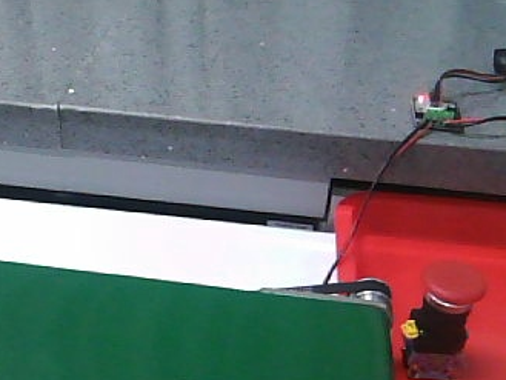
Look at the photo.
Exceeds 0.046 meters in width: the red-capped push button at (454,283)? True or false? False
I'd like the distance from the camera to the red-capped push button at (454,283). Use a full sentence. Seen from the camera, the red-capped push button at (454,283) lies at a depth of 17.9 inches.
